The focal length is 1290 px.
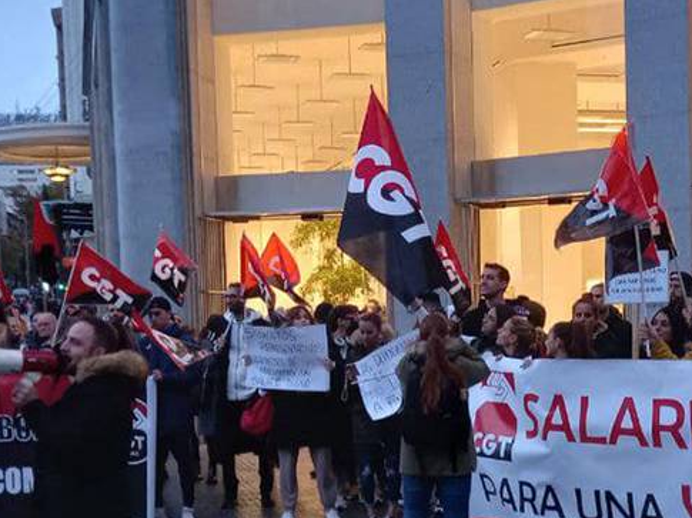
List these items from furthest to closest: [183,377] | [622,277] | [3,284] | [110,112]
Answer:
[110,112] → [3,284] → [183,377] → [622,277]

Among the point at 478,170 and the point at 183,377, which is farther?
the point at 478,170

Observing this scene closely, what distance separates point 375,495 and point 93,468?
4.84 meters

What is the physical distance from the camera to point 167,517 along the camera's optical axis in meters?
10.8

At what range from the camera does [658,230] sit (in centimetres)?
923

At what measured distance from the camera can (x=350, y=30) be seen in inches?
835

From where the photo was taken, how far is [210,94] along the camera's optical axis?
21.6 m

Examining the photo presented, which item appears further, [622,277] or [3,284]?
[3,284]

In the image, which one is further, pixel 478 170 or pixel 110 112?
pixel 110 112

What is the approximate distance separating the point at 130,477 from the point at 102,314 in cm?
402

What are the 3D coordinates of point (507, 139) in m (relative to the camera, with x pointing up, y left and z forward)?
(1.83, -2.47, 19.76)

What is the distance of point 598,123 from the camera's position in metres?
18.7

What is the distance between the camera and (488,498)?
8.44 meters

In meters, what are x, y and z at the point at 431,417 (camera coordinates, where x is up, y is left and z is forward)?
(-0.91, -0.49, 7.36)

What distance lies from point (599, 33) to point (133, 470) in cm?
1094

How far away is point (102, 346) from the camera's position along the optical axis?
6.08 m

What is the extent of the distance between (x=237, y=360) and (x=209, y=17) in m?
12.6

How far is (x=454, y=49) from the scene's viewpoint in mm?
19628

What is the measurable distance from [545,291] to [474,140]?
8.40 feet

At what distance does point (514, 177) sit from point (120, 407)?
13.9 meters

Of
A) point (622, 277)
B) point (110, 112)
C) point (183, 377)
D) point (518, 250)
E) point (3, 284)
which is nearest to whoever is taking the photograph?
point (622, 277)

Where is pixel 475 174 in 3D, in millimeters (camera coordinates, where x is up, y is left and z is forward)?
(1269, -1976, 19588)

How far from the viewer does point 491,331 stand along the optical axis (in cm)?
1016
